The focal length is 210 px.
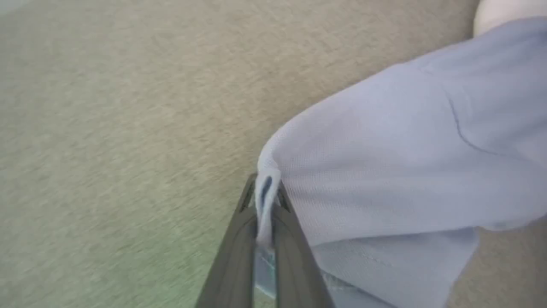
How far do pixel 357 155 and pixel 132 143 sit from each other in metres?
0.117

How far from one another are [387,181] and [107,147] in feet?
0.477

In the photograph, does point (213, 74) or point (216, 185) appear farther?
point (213, 74)

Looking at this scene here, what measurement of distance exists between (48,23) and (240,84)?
15.9 cm

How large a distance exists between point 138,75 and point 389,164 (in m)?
0.151

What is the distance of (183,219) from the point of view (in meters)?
0.101

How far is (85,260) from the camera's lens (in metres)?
0.094

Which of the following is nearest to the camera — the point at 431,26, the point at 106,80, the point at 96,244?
the point at 96,244

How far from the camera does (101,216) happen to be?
10.0 cm

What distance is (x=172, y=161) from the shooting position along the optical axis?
0.357ft

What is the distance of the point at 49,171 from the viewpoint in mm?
106

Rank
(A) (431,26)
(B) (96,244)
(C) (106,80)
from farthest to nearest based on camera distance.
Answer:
(A) (431,26) > (C) (106,80) > (B) (96,244)

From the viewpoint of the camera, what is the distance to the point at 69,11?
149mm

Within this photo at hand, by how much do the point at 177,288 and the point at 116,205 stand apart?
49mm

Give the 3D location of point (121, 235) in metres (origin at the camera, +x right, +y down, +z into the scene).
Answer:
(-0.070, 0.040, 0.097)

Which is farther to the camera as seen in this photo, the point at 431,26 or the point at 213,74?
the point at 431,26

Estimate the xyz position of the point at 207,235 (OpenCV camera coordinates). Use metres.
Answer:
(-0.030, 0.040, 0.099)

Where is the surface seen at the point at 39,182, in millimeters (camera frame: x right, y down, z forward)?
(-120, 17, 104)

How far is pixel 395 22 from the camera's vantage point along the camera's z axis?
0.483ft

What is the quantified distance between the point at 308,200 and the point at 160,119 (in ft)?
0.297

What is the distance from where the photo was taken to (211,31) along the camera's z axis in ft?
0.454

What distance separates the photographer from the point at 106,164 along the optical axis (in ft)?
0.353
